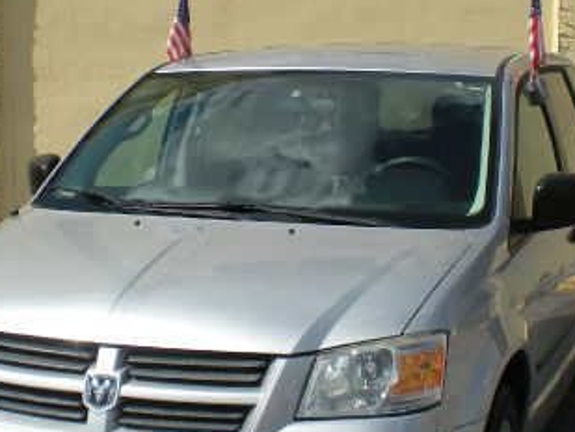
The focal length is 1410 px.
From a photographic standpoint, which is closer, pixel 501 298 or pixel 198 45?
pixel 501 298

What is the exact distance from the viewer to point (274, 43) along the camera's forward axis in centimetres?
1013

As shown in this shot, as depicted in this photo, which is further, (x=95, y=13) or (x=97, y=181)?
(x=95, y=13)

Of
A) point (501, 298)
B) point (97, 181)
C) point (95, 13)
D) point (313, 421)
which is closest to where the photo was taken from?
point (313, 421)

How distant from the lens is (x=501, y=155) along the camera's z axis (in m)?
5.04

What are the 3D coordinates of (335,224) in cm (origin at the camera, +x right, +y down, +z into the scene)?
(16, 3, 477)

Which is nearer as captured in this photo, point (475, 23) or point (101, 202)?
point (101, 202)

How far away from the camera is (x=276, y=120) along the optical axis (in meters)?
5.42

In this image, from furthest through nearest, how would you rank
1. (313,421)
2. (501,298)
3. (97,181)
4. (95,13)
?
(95,13) > (97,181) > (501,298) > (313,421)

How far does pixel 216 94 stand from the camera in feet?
18.7

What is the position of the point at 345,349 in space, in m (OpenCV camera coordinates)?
(0.16, 0.37, 3.92)

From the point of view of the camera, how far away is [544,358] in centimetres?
519

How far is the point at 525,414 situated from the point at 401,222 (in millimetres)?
782

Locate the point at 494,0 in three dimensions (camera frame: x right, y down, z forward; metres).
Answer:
(1.49, -1.55, 10.13)

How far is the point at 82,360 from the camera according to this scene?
13.1 ft

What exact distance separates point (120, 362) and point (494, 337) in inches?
46.8

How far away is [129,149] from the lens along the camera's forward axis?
551 centimetres

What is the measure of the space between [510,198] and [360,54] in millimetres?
1281

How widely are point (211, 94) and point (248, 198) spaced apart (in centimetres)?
79

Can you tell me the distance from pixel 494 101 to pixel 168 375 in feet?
6.59

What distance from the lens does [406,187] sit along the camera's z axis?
503 centimetres

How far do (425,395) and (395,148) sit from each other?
145 cm

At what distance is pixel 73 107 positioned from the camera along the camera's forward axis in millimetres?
10142
